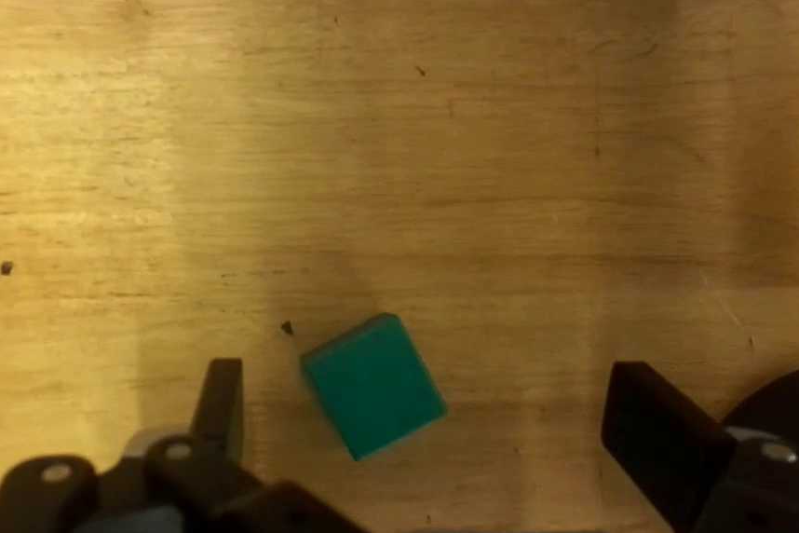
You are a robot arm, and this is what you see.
The span of the tiny green block from edge to edge is 3.2 centimetres.
Along the camera's viewing axis, the tiny green block is 20.1 centimetres out.
